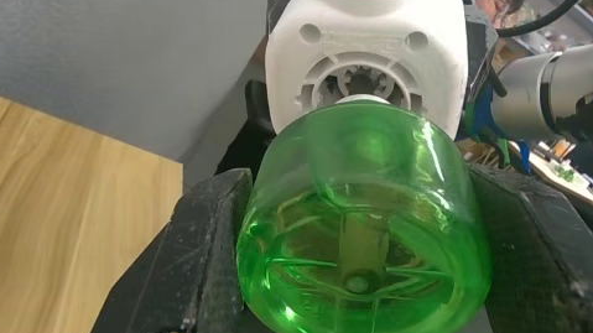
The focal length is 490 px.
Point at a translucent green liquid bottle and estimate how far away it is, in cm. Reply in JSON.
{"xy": [364, 261], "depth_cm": 8.1}
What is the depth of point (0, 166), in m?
0.428
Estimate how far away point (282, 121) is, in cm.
13.0
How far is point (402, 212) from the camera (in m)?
0.075
